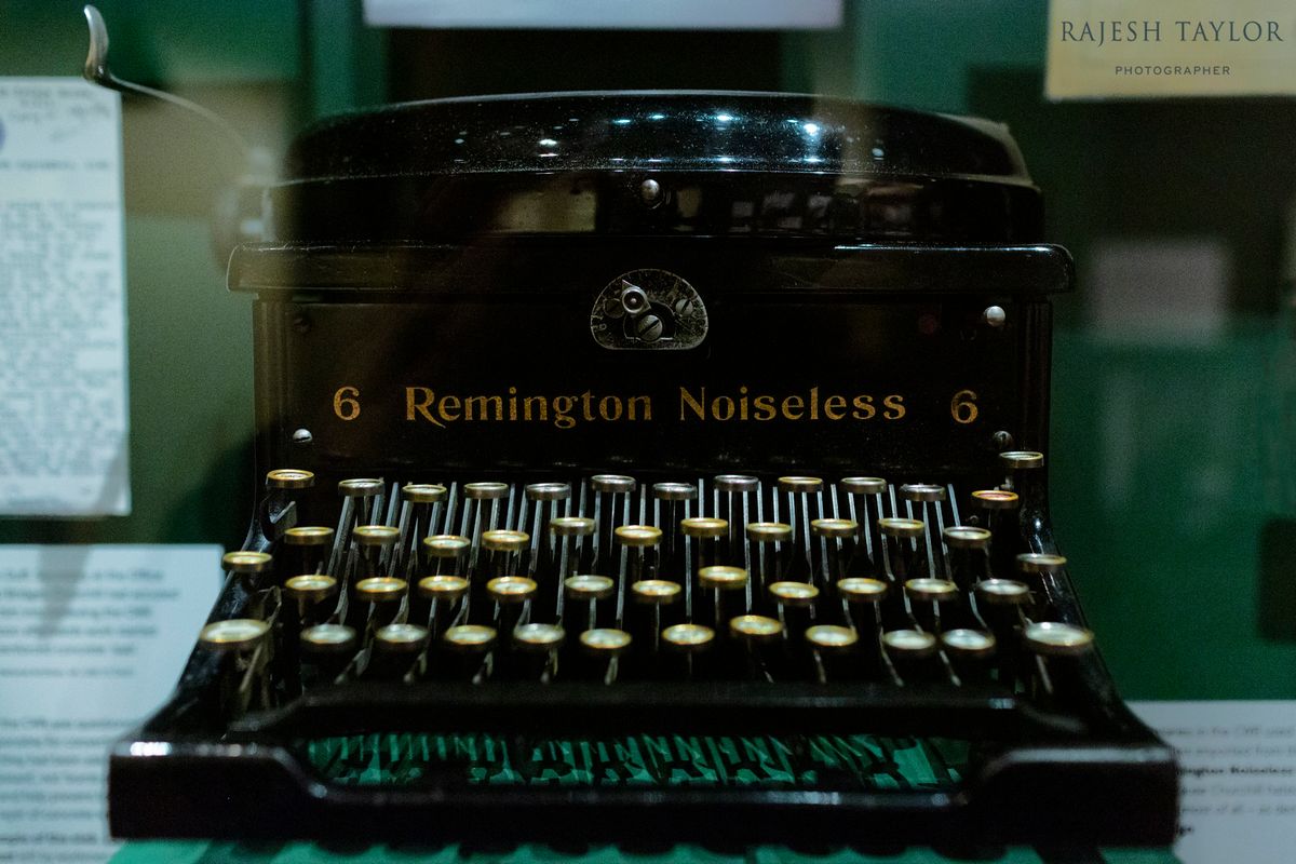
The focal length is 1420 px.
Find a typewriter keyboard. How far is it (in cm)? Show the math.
Location: (647, 590)
Endpoints: (206, 629), (1062, 564)
Size in the image = sqrt((1062 - 206)**2 + (629 - 564)**2) = 858 px
Physical size ~ 25.2 cm
Distance from the camera = focal length * physical size / size in the image = 1420 * 25.2 / 858 = 41.7 cm
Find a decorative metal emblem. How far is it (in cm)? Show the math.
Location: (648, 312)
Endpoints: (590, 312), (705, 313)
Size in the image = sqrt((705 - 590)**2 + (313 - 312)**2) = 115 px
Physical size ~ 3.5 cm
Distance from the camera = focal length * physical size / size in the image = 1420 * 3.5 / 115 = 43.2 cm
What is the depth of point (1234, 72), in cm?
53.6
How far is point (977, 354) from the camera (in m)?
0.439
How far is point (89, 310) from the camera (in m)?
0.581
